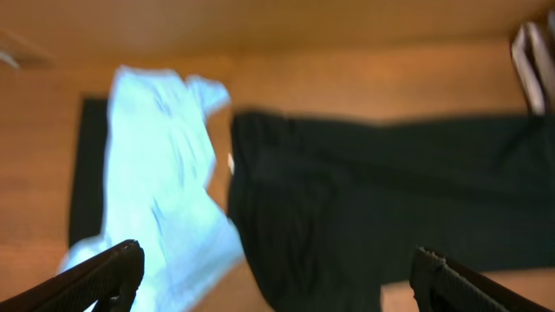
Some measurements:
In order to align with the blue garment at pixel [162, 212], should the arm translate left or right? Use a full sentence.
To bring the tool in line with the blue garment at pixel [162, 212], nudge it left.
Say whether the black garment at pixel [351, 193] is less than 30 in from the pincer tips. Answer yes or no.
yes
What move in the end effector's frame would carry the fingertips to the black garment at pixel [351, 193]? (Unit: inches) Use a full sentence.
The TCP reaches the black garment at pixel [351, 193] after a tool-frame translation of 5.2 in right, 8.3 in down and 14.1 in forward.
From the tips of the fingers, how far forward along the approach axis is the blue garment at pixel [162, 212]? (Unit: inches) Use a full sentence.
Looking down the gripper's axis, the fingertips are behind the blue garment at pixel [162, 212] by 12.8 in.
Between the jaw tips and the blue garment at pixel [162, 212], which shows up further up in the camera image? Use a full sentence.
In the camera image, the blue garment at pixel [162, 212] appears further up.
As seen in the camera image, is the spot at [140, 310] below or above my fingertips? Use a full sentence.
The spot at [140, 310] appears below the fingertips in the camera image.
